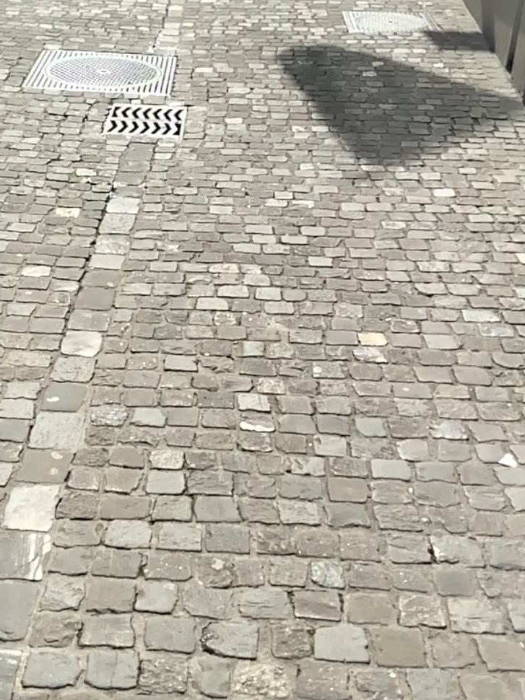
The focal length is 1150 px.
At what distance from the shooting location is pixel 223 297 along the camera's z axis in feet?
12.1

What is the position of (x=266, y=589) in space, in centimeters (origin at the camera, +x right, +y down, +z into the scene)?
(1, 49, 240)

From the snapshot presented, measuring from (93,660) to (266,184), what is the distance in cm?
283

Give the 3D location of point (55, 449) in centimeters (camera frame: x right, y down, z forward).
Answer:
(-51, 25, 284)

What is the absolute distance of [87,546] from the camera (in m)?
2.49

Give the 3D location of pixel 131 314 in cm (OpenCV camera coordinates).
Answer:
(-40, -11, 353)

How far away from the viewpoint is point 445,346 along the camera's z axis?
347 cm

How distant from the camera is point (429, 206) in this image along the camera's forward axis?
15.0 feet

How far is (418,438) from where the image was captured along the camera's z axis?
2991mm

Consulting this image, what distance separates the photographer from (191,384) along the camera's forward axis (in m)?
3.17

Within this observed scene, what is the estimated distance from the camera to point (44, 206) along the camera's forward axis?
14.1ft

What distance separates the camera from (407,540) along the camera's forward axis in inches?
102

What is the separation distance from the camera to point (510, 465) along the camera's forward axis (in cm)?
291
